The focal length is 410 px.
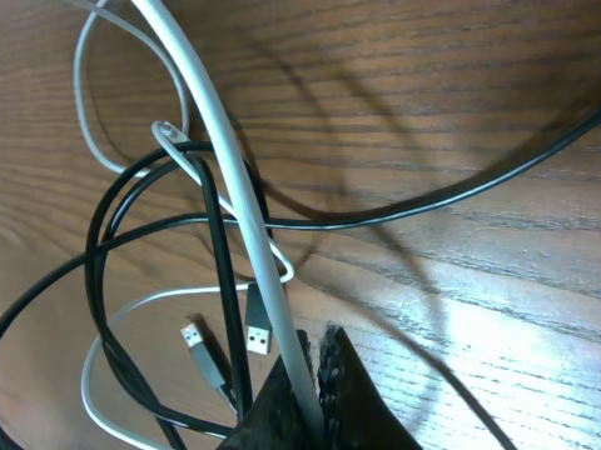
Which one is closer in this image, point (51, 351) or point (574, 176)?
point (574, 176)

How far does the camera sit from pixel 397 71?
0.148 m

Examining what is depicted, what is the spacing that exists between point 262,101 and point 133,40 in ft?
0.316

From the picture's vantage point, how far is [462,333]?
0.155m

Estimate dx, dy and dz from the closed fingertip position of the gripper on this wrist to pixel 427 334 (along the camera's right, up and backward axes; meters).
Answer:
(0.050, -0.010, -0.068)

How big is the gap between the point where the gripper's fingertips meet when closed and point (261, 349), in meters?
0.122

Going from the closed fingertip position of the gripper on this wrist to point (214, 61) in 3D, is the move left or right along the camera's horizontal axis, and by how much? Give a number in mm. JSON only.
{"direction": "left", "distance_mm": 42}

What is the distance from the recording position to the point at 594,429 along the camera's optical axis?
13.6cm

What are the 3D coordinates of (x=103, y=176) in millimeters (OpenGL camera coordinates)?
(-129, 32, -267)

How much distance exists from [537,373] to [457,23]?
12.5cm

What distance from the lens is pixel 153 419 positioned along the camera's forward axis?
299mm

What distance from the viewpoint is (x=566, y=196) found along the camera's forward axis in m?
0.126

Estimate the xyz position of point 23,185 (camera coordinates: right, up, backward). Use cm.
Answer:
(-22.8, 3.2, -33.4)

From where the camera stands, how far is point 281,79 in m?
0.176

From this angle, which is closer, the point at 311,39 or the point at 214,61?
the point at 311,39

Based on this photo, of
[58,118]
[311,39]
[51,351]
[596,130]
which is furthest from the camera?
[51,351]

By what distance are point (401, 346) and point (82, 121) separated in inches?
9.35

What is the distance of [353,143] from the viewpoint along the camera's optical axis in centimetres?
16.3

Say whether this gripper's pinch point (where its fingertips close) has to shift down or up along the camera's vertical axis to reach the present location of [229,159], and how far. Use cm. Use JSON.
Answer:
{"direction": "up", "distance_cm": 4.7}

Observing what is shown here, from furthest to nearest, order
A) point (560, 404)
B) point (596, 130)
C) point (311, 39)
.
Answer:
point (311, 39), point (560, 404), point (596, 130)

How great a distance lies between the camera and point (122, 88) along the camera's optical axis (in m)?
0.237

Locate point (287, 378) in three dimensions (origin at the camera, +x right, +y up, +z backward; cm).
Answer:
(-0.2, -2.6, -7.0)

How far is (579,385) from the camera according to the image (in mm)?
136

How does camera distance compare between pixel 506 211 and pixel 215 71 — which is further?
pixel 215 71

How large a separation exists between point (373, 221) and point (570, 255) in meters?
0.069

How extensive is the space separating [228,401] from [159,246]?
0.334ft

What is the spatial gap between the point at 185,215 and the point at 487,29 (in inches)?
6.45
